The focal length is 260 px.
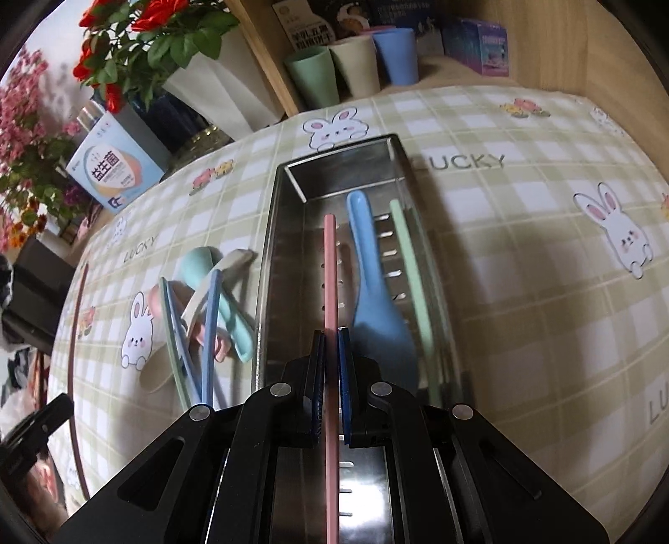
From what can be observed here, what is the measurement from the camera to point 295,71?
0.283m

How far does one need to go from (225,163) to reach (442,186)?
28.9cm

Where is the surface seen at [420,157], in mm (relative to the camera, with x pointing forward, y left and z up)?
(204, -81, 107)

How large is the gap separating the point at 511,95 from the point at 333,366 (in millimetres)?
404

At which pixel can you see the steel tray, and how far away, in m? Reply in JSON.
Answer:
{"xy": [268, 251], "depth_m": 0.147}

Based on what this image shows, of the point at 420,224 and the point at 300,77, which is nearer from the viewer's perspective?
the point at 420,224

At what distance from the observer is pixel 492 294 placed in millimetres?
131

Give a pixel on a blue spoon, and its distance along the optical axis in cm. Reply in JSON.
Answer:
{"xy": [372, 293], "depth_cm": 14.4}

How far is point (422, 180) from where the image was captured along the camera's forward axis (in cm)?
19.1

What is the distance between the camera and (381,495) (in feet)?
0.322

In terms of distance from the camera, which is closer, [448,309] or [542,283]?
[448,309]

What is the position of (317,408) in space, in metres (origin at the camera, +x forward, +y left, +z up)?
(0.075, 0.004, -0.041)

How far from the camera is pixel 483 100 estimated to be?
22.9 cm

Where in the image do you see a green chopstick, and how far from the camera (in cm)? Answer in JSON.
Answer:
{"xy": [412, 272], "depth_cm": 15.0}

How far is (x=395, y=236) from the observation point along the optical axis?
17.1cm

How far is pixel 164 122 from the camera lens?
0.468 m

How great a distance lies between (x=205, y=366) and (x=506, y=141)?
320 millimetres

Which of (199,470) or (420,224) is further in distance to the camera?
(420,224)

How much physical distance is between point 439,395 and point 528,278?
0.092 m

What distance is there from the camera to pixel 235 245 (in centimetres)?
22.2
